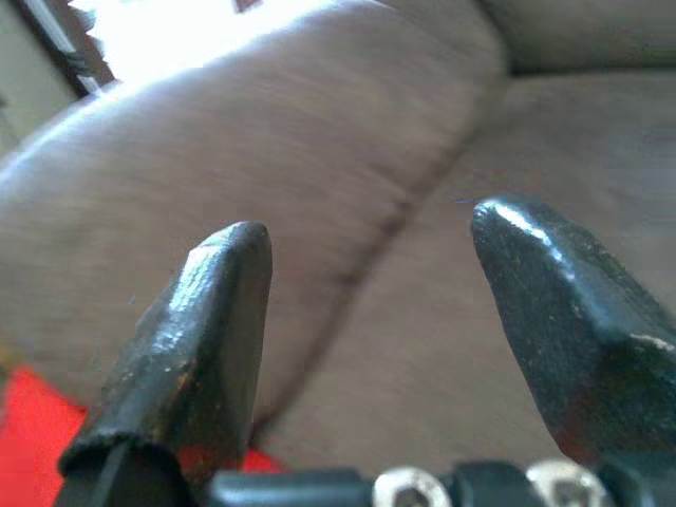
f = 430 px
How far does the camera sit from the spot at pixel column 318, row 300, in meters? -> 0.304
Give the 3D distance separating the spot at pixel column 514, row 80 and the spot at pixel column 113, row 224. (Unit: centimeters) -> 46.6
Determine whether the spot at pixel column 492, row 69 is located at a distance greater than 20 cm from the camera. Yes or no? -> yes
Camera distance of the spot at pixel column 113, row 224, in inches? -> 10.2
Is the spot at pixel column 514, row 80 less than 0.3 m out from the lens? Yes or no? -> no
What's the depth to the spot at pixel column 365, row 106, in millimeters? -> 362
